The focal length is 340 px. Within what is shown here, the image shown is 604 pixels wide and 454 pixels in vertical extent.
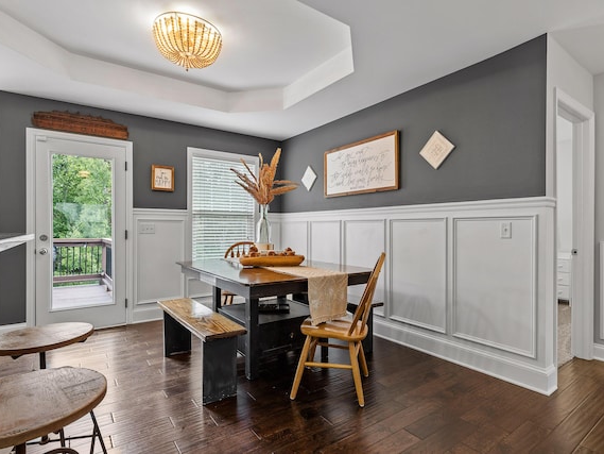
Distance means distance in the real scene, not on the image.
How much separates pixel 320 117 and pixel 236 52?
1390 millimetres

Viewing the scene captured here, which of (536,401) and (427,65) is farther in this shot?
(427,65)

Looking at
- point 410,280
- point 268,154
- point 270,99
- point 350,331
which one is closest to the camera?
point 350,331

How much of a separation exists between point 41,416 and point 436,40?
9.69 feet

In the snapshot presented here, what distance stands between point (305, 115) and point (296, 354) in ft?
8.68

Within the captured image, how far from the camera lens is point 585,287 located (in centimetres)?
292

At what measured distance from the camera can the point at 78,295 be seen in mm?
3720

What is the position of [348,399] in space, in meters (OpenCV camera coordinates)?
(0.30, 1.11, 2.21)

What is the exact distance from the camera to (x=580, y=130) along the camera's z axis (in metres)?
2.93

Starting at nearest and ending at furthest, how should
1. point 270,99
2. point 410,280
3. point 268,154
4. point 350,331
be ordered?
1. point 350,331
2. point 410,280
3. point 270,99
4. point 268,154

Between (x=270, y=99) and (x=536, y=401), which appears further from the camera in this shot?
(x=270, y=99)

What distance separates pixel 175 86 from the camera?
11.9ft

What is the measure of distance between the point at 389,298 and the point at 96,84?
3463 mm

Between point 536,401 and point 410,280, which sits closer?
point 536,401

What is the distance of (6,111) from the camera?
341 centimetres

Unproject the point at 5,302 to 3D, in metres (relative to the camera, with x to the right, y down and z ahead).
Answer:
(-2.89, 0.73, 3.41)

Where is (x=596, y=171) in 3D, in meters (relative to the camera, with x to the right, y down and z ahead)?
(2.54, -0.48, 2.93)

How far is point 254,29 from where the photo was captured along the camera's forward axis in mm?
2657

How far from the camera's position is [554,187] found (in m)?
2.42

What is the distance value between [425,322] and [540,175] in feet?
5.05

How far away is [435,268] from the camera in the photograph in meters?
3.05

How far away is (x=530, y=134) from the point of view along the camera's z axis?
244 centimetres

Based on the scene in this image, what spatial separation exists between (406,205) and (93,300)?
347 cm
